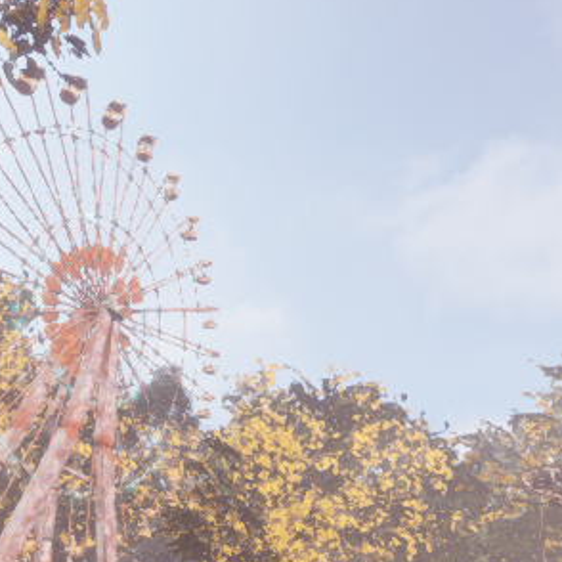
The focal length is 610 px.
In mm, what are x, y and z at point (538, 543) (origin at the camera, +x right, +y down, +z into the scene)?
(32554, 34687, 82772)

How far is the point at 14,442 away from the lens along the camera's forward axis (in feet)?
147

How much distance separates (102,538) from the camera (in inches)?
1824

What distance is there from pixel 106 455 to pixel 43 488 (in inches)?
307

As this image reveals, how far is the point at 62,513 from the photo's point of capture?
7022 cm

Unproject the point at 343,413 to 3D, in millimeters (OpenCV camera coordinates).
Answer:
(6077, 14388, 65224)

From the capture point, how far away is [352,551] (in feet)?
207

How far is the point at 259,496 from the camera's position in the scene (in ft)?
174

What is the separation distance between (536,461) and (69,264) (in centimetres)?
6212

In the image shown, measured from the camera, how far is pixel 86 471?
69.1 meters

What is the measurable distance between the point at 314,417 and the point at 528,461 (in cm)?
3107

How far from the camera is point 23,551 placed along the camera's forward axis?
62916 mm

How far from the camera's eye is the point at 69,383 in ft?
173

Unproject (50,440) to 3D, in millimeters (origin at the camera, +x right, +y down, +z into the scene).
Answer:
(-19673, 13722, 48506)

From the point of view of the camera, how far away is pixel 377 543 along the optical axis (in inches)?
2415

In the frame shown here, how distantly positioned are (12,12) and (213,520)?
35552 mm
